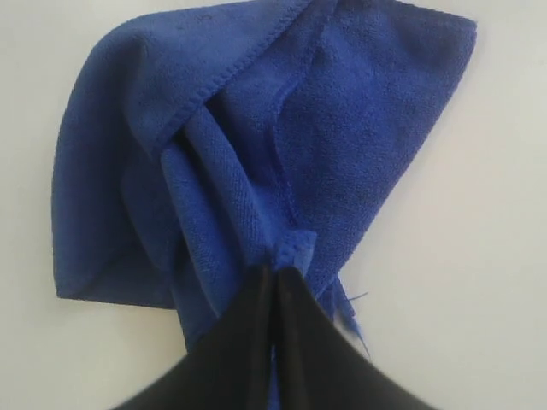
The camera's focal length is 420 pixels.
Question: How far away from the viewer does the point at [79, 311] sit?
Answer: It's 26.2 cm away.

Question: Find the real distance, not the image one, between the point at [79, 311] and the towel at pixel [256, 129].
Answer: The distance is about 16.3 cm.

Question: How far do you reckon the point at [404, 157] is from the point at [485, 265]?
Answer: They're about 6.8 cm apart.

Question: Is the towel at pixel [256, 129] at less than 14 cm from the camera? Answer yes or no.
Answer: no

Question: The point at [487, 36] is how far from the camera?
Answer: 23.5 cm, roughly.

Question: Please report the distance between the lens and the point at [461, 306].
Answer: It's 21.5 cm away.

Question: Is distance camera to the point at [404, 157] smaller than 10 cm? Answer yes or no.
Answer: no

